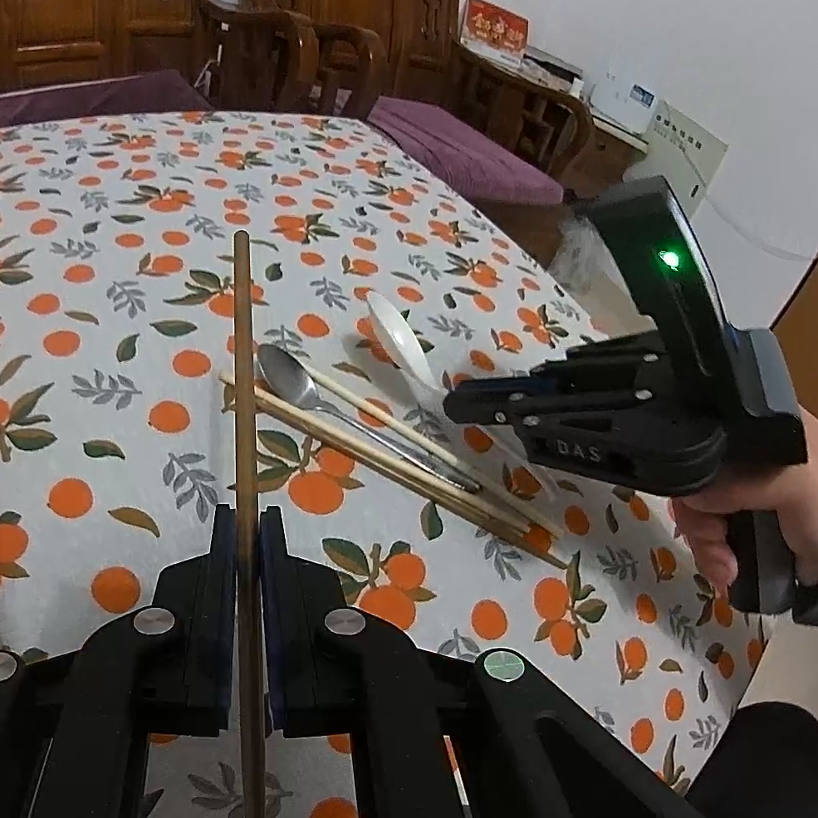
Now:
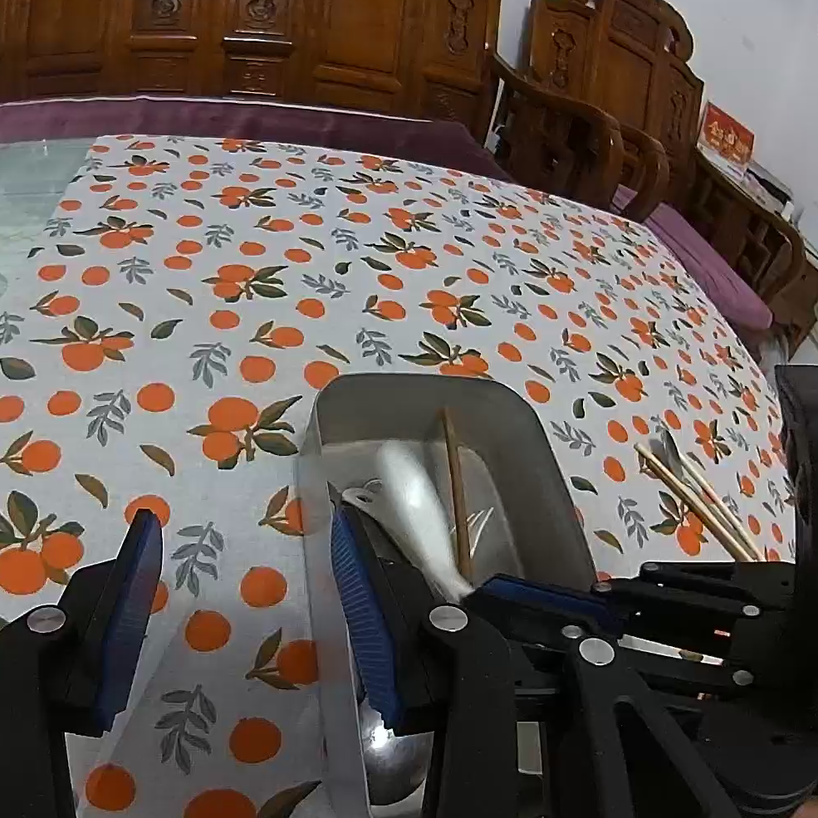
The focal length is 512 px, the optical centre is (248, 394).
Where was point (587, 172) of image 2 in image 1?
[288, 80]
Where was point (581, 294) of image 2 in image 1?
[200, 206]
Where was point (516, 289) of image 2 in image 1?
[92, 226]
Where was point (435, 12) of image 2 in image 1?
out of view
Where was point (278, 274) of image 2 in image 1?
out of view
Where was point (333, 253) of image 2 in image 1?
out of view
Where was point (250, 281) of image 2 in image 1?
out of view
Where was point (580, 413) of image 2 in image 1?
[127, 355]
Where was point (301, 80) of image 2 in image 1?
[0, 68]
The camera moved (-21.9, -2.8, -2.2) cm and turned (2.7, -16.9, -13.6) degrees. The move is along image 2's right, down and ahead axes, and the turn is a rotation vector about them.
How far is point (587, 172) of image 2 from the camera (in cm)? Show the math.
Match in image 1: (288, 80)
Lens distortion: too large to triangulate
Depth: about 68.1 cm
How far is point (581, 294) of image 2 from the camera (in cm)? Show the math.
Match in image 1: (200, 206)
Lens distortion: too large to triangulate
Depth: about 42.8 cm
